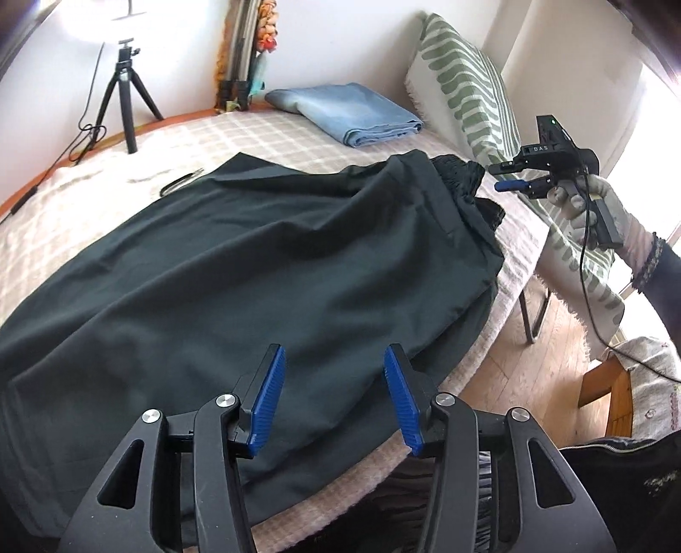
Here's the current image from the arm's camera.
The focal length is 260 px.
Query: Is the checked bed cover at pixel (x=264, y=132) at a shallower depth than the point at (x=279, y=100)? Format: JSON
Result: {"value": true}
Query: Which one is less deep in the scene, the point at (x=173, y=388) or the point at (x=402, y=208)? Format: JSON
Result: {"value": "point at (x=173, y=388)"}
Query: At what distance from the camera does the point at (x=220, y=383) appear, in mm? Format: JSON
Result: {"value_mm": 136}
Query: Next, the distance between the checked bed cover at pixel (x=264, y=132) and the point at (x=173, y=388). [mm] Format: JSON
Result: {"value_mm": 393}
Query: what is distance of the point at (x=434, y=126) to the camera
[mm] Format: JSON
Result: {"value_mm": 647}
